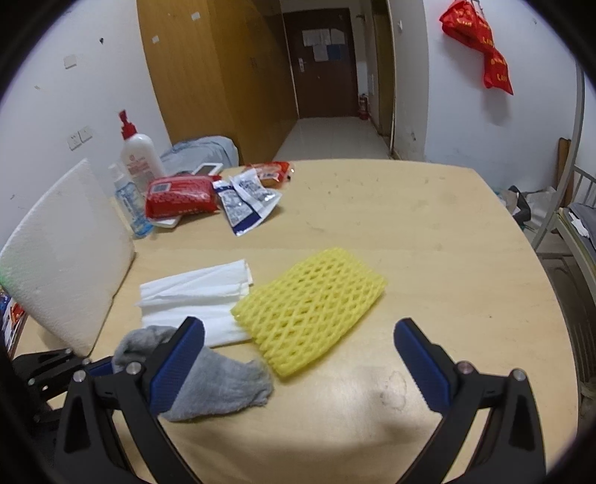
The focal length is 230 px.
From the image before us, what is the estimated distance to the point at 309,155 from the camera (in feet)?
7.240

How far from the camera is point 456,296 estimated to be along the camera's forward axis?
16.9 centimetres

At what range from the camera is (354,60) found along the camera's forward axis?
252.1cm

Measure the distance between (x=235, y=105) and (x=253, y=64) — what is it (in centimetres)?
65.4

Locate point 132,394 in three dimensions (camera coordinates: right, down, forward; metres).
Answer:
(-0.055, 0.046, 0.049)

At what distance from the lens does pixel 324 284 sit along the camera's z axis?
166 mm

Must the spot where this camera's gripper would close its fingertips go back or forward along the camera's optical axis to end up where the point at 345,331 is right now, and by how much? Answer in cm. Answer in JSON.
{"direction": "forward", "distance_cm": 3.8}

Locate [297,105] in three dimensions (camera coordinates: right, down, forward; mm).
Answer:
(-20, -2476, 3242)

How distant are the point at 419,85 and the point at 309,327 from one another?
1.591 meters

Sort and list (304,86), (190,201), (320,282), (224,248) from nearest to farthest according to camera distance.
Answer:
1. (320,282)
2. (224,248)
3. (190,201)
4. (304,86)

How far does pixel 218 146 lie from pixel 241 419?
1523 mm

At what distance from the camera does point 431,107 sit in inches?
37.79

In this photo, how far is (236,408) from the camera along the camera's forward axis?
0.396 feet

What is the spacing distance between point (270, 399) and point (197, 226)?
241mm

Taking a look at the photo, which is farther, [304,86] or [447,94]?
[304,86]

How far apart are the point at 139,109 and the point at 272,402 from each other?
179.1 centimetres

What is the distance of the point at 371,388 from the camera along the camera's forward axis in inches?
5.25

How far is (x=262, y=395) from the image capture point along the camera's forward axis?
13.1cm

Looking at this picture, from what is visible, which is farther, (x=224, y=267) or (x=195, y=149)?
(x=195, y=149)

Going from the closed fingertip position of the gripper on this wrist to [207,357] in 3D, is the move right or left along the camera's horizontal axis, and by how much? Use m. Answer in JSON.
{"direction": "left", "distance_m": 0.062}

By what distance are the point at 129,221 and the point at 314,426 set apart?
1.194ft

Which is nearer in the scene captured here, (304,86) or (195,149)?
(195,149)

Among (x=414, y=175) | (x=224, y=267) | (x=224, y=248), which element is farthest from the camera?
(x=414, y=175)

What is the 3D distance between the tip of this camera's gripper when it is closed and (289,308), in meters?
0.023

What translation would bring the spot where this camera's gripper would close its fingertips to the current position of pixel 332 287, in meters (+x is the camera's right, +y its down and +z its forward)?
(0.024, -0.012, 0.037)

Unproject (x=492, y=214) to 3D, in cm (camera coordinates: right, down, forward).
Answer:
(27.5, -5.6, 23.4)

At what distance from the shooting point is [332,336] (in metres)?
0.144
